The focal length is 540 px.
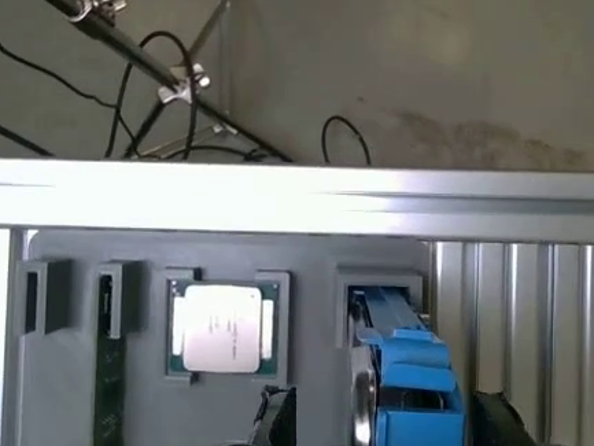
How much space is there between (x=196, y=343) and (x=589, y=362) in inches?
7.96

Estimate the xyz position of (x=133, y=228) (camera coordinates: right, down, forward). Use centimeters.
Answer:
(-8.5, 0.3, 29.1)

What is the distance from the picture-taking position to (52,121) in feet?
3.900

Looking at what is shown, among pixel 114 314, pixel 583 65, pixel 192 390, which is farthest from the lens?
pixel 583 65

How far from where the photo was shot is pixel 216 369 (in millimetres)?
267

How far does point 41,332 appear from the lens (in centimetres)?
26.5

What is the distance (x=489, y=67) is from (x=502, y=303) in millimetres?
947

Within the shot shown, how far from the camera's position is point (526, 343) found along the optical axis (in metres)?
0.276

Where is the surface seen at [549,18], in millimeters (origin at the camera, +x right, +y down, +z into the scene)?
(538, -436, 1090)

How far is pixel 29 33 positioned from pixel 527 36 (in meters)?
1.075

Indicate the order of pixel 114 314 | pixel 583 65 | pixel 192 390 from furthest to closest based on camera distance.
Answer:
pixel 583 65 > pixel 192 390 > pixel 114 314

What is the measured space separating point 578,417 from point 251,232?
0.197 m

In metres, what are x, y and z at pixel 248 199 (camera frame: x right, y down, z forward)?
(-0.025, -0.012, 0.286)

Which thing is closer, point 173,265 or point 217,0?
point 173,265

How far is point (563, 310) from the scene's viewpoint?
0.902 ft

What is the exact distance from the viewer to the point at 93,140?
46.41 inches

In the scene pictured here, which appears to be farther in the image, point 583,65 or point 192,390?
point 583,65

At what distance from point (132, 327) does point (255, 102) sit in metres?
0.903

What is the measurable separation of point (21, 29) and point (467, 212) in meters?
1.224

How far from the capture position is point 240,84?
3.712ft

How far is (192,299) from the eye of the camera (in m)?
0.267

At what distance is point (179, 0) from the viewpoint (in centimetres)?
114.9

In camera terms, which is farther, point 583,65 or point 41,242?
point 583,65
